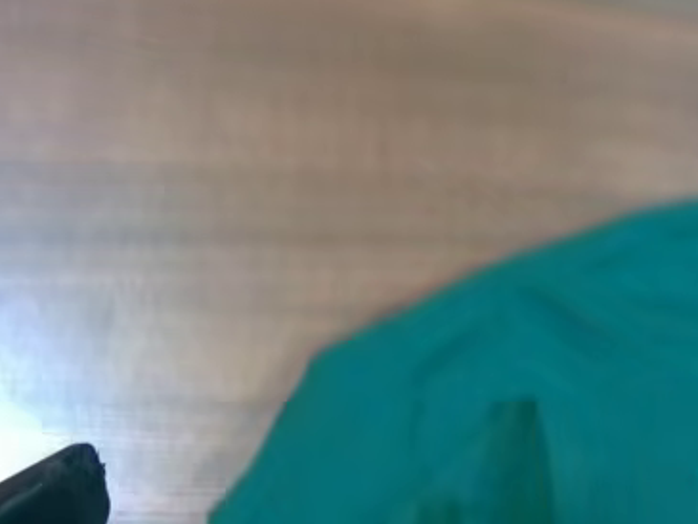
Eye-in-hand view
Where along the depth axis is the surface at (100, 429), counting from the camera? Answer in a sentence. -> Seen from the camera, the surface at (100, 429) lies at a depth of 29.9 cm.
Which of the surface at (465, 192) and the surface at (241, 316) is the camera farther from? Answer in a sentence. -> Measured from the camera, the farther of the surface at (465, 192) and the surface at (241, 316) is the surface at (465, 192).
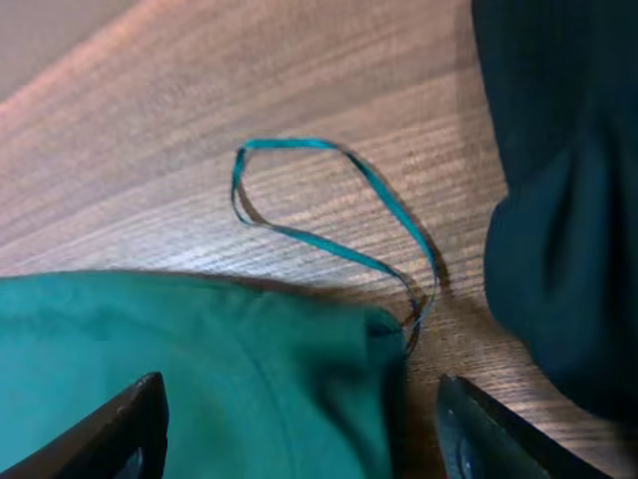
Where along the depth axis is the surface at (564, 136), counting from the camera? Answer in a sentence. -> Seen from the camera, the surface at (564, 136) lies at a depth of 9.7 cm.
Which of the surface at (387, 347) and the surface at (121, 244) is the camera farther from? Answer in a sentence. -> Measured from the camera, the farther of the surface at (387, 347) and the surface at (121, 244) is the surface at (121, 244).
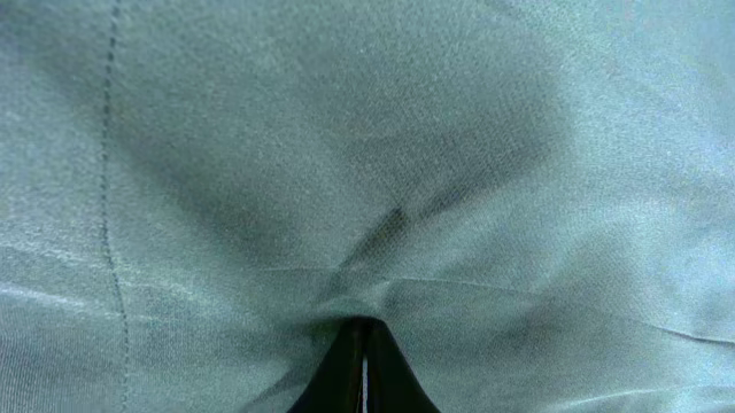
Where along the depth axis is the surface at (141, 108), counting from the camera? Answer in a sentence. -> Seen from the camera, the surface at (141, 108) lies at a depth of 6.6 cm.
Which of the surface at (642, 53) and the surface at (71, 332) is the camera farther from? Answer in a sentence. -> Measured from the camera, the farther of the surface at (642, 53) and the surface at (71, 332) is the surface at (642, 53).
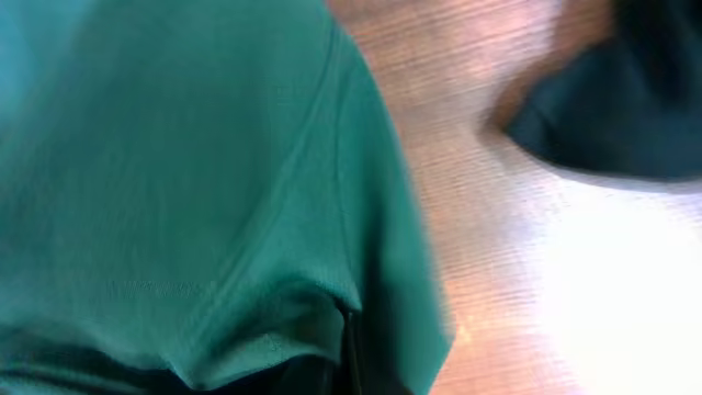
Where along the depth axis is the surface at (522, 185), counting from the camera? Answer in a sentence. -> Seen from the camera, the surface at (522, 185) lies at a depth of 14.5 cm.
